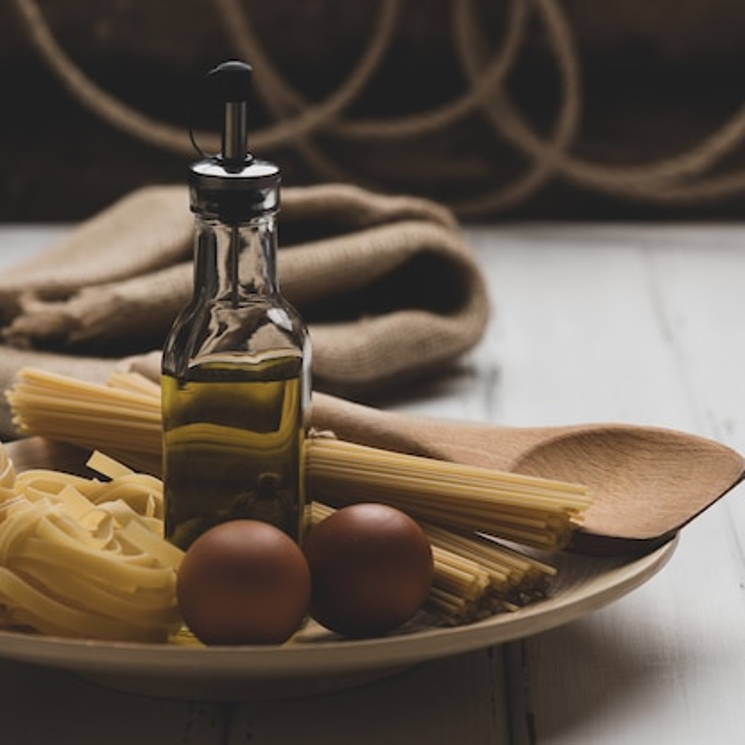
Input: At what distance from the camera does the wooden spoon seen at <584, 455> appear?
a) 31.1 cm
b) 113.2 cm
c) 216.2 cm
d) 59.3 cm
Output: b) 113.2 cm
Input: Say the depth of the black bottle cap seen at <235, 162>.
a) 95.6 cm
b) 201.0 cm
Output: a) 95.6 cm
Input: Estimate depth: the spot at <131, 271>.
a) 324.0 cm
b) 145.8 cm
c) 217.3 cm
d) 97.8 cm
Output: b) 145.8 cm
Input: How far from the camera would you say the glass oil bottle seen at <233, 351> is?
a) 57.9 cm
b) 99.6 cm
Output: b) 99.6 cm
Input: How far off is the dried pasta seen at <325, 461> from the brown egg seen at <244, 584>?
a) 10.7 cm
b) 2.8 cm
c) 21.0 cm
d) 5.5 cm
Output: a) 10.7 cm
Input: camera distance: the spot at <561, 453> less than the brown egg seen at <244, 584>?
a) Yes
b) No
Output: b) No
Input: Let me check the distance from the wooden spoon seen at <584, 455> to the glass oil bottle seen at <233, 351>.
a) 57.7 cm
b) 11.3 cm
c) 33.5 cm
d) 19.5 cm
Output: d) 19.5 cm
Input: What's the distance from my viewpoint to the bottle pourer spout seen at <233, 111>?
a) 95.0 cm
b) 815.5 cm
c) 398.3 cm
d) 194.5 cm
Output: a) 95.0 cm
